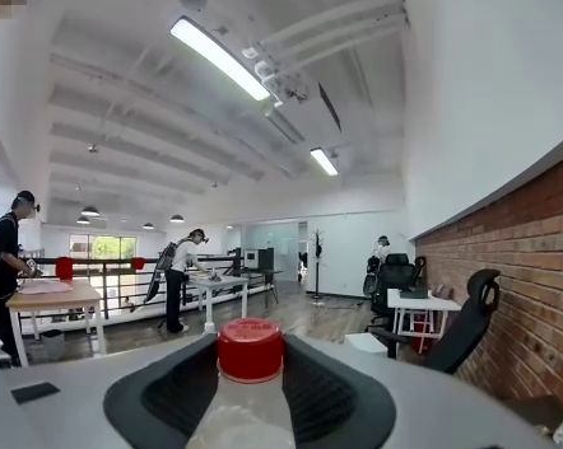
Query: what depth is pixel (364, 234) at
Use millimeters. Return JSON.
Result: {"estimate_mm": 4558}
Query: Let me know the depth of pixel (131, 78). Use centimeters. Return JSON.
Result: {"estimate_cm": 179.1}
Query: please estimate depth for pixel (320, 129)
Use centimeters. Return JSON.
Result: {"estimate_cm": 251.7}
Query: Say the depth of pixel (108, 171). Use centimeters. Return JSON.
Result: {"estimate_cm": 383.5}
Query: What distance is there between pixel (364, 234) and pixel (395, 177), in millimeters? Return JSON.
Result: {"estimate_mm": 1548}
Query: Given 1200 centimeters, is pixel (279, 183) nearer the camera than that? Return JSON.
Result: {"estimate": true}
